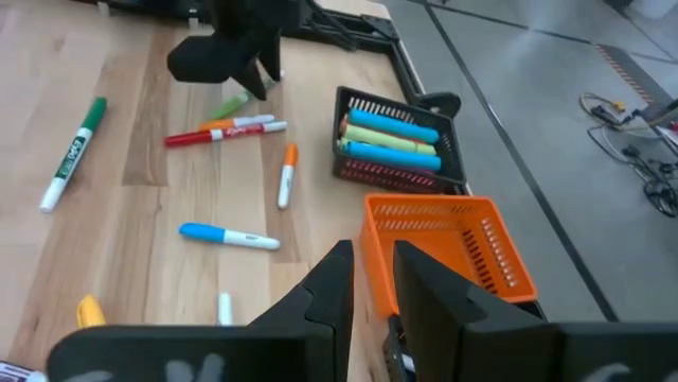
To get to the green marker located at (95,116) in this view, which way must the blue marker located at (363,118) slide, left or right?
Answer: left
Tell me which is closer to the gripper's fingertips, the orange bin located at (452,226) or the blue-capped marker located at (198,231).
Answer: blue-capped marker
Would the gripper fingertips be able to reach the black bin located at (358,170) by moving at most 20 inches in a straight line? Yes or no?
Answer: Yes.
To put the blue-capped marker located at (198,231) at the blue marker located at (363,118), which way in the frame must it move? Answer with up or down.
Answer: up
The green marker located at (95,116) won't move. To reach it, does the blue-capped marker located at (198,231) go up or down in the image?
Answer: up
